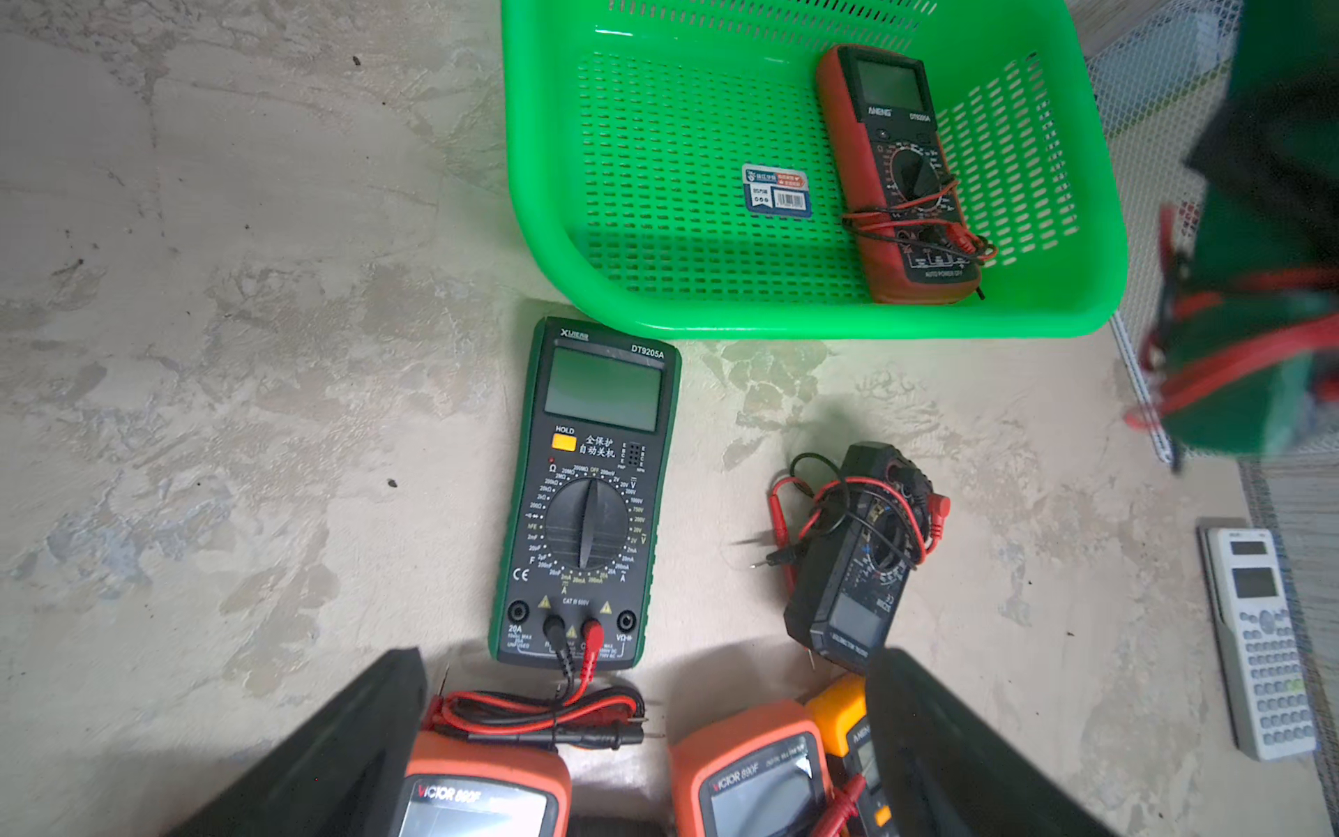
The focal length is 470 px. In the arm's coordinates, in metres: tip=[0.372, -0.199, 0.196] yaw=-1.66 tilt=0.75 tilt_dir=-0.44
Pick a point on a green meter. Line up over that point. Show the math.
Green meter: pixel (587, 493)
Spot straight below the gripper: (562, 583)
Error right in the picture ≈ 0.010 m
Error up in the picture ≈ 0.041 m
Picture right, in the arm's axes = (cos(yaw), sin(yaw)) = (cos(-1.66), sin(-1.66)) = (-0.089, -0.996)
Picture up, in the arm's axes = (-sin(yaw), cos(yaw)) = (0.996, -0.089)
Move = error right · picture right + error up · picture up = 0.010 · (-0.089, -0.996) + 0.041 · (0.996, -0.089) = (0.040, -0.014) m
New position = tip + move = (0.372, -0.199) + (0.040, -0.014) = (0.412, -0.213) m
Distance to move = √(0.040² + (-0.014)²) = 0.042 m
Lined up before moving (within 0.02 m)? 0.042 ≥ 0.02, so no
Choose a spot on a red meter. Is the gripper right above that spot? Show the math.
Red meter: pixel (897, 172)
Spot straight below the gripper: (562, 583)
Error right in the picture ≈ 0.218 m
Error up in the picture ≈ 0.249 m
Picture right, in the arm's axes = (cos(yaw), sin(yaw)) = (cos(-1.66), sin(-1.66)) = (-0.089, -0.996)
Picture up, in the arm's axes = (-sin(yaw), cos(yaw)) = (0.996, -0.089)
Move = error right · picture right + error up · picture up = 0.218 · (-0.089, -0.996) + 0.249 · (0.996, -0.089) = (0.229, -0.239) m
New position = tip + move = (0.372, -0.199) + (0.229, -0.239) = (0.601, -0.438) m
Distance to move = √(0.229² + (-0.239)²) = 0.331 m
Lined up (within 0.02 m)? 0.331 ≥ 0.02, so no
